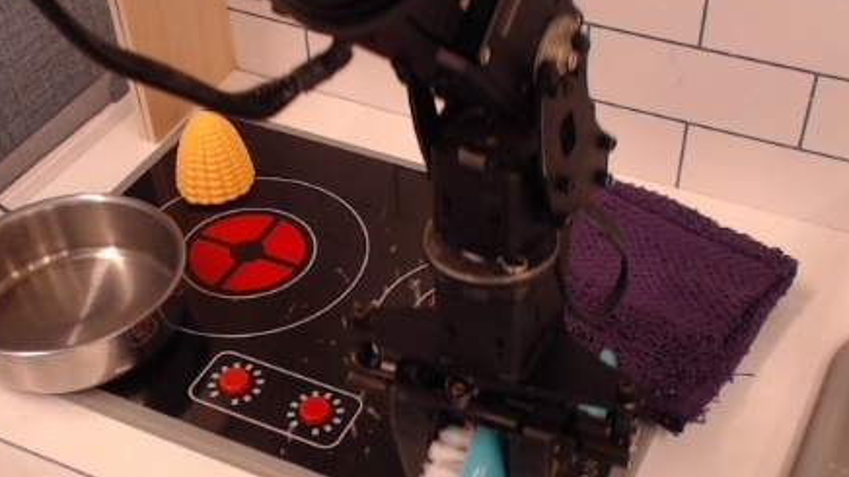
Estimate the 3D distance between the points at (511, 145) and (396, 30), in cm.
8.2
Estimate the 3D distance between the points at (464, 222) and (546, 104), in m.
0.051
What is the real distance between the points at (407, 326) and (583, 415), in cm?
6.5
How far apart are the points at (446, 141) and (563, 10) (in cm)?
5.2
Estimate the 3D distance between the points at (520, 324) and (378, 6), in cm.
14.4
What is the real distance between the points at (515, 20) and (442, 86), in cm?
3.2
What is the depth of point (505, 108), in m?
0.296
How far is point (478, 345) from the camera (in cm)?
36.7
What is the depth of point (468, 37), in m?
0.270
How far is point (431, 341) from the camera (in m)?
0.385
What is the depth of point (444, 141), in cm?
32.8
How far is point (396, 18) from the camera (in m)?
0.235
